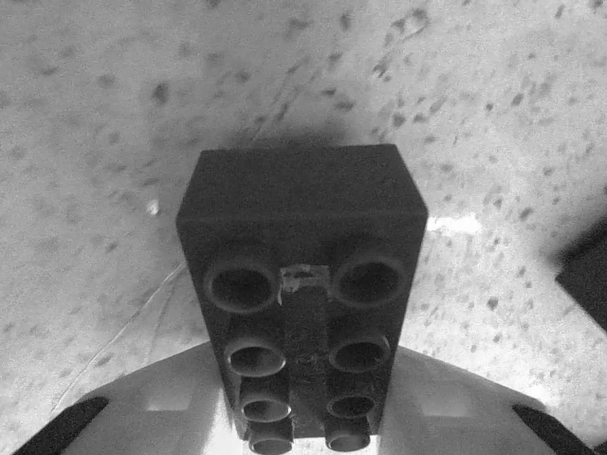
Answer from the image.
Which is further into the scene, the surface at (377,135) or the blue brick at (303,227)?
The surface at (377,135).

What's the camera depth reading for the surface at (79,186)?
~7.1 centimeters.

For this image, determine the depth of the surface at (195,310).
~9.2 centimeters.

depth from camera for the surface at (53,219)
~7.5 centimeters.

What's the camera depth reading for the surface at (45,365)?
~9.9 centimeters.

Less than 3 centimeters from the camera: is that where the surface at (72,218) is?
No.

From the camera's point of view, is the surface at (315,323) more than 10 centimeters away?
No.

